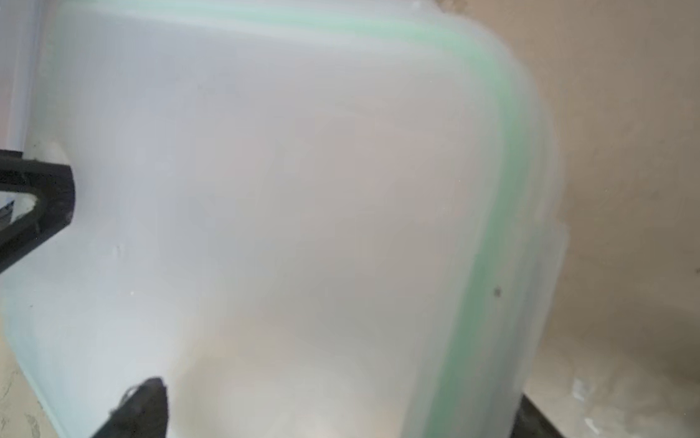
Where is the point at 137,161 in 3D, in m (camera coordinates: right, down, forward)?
(-0.061, -0.016, 0.117)

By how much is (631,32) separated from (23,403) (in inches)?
19.61

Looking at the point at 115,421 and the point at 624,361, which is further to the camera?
the point at 624,361

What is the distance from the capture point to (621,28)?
12.6cm

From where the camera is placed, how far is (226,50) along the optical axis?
0.093 metres

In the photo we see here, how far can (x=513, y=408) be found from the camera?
0.092 metres

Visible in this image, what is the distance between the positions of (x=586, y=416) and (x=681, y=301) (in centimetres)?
4.1

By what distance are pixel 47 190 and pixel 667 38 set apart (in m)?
0.192

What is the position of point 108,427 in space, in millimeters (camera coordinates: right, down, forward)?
(-45, 35, 80)

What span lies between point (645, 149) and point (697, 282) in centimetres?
3.6

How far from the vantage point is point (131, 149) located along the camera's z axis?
0.118 metres

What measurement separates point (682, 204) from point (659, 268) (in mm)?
18

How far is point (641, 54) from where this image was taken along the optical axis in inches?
4.88

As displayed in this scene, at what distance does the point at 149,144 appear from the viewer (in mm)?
113

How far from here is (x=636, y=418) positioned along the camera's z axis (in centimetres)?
13.0

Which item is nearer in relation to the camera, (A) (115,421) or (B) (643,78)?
(A) (115,421)

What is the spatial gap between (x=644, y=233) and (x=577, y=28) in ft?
0.202

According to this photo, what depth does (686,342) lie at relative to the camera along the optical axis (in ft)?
0.403

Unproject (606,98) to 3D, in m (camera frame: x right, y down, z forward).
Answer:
(0.078, -0.035, 0.130)

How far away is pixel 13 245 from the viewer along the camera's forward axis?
0.125 m
